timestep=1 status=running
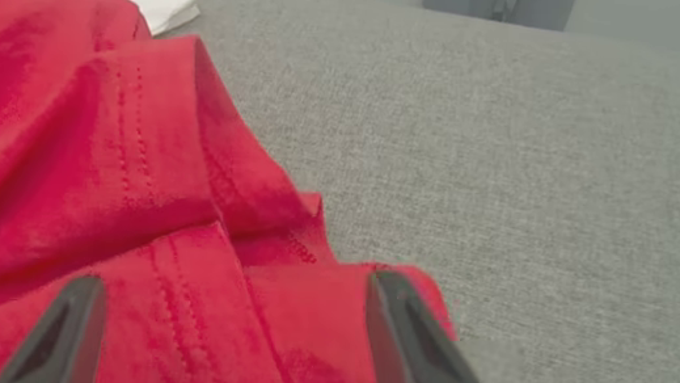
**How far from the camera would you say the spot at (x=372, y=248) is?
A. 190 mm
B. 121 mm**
A.

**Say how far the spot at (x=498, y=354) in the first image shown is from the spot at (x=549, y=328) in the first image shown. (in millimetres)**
17 mm

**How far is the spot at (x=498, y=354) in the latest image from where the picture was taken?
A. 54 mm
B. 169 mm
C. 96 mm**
B.

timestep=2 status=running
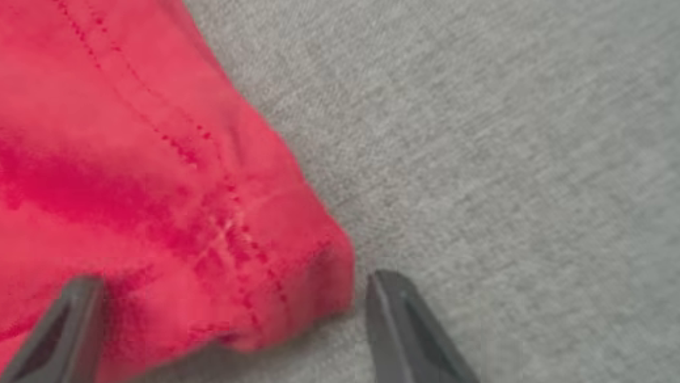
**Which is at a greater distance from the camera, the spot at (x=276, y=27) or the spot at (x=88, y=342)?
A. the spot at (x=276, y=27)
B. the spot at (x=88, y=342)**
A.

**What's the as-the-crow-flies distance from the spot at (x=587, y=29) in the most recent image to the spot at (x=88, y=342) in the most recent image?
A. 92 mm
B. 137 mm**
A.

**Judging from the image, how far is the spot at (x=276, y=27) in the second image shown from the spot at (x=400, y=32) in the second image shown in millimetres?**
26 mm

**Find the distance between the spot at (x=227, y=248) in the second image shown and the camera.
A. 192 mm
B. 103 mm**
B.

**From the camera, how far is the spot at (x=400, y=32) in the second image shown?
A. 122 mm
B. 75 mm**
A.

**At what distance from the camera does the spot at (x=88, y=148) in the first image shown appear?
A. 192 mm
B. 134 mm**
B.

